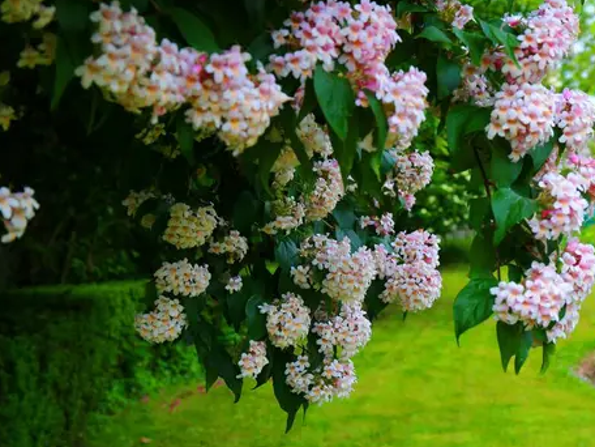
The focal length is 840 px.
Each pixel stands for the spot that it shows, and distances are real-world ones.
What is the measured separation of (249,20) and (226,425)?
19.1ft

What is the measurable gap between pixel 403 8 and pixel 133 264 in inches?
286

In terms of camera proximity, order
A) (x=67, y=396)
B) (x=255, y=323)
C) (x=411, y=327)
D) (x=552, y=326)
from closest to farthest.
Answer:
(x=552, y=326), (x=255, y=323), (x=67, y=396), (x=411, y=327)

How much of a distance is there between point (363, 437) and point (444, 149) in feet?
8.41

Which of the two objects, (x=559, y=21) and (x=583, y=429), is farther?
(x=583, y=429)

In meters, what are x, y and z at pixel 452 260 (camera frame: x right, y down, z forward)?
(3.20, 0.77, 17.31)

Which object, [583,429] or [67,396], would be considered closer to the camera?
[67,396]

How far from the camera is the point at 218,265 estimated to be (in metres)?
2.59

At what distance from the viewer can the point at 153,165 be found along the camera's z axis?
244 cm

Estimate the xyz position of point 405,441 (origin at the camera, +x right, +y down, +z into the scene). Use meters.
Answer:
(0.82, 1.66, 6.37)

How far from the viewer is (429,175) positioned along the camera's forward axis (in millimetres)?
2882

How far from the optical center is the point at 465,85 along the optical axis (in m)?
2.02

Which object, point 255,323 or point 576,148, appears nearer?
point 576,148

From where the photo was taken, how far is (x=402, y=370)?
29.4ft

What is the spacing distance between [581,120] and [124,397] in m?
6.42

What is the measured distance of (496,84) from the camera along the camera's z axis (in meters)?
1.98

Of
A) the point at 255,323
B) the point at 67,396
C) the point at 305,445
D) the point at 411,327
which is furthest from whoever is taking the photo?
the point at 411,327

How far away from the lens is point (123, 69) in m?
1.41

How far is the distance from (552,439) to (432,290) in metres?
4.27

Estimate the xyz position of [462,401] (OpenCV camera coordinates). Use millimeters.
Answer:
(1496, 1615, 7566)

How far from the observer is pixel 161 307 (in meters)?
2.47

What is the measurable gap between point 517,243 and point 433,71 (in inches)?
18.4

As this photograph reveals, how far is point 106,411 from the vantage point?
7.29 m
